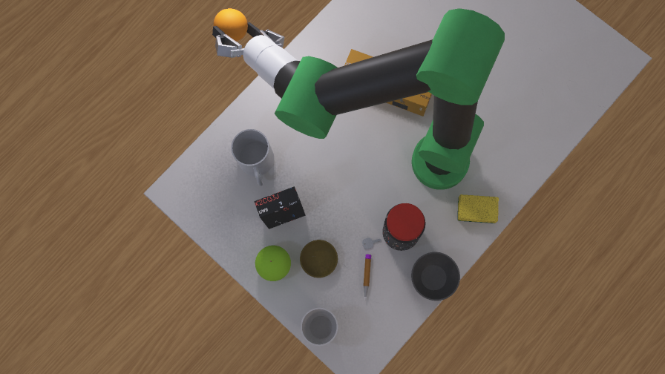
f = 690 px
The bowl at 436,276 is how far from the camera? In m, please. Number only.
1.55

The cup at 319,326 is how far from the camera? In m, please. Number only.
1.53

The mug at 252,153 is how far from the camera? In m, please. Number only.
1.62

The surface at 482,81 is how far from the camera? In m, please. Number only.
1.01

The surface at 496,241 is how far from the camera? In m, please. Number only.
2.47

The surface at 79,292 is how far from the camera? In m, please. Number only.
2.48

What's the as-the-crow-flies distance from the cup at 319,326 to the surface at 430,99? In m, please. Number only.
0.59

